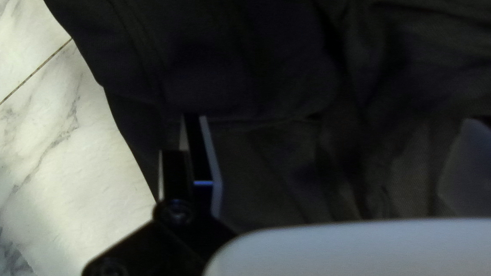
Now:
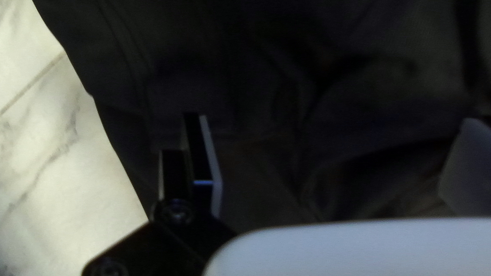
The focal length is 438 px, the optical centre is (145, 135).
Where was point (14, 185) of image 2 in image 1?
[17, 167]
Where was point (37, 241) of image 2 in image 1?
[41, 220]
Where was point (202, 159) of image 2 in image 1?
on the gripper
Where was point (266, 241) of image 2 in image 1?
on the gripper
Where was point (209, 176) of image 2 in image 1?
on the gripper
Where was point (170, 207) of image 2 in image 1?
on the gripper
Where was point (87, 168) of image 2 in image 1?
[87, 154]
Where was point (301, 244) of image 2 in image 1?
on the gripper
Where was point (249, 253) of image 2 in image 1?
on the gripper
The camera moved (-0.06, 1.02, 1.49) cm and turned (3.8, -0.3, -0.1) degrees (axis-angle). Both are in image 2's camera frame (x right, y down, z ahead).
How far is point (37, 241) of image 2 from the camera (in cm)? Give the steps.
Same point in image 1: (41, 220)
Lens distortion: small
Corrected for the turn = (41, 220) rotated by (-3.8, 0.3, 0.1) degrees = (42, 250)
Shift in y = 250 - 241 = 9 px, too small to triangulate
Estimated depth: about 31.2 cm
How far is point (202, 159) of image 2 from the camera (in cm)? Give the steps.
Same point in image 1: it moves with the camera, so can't triangulate
Estimated depth: about 12.1 cm
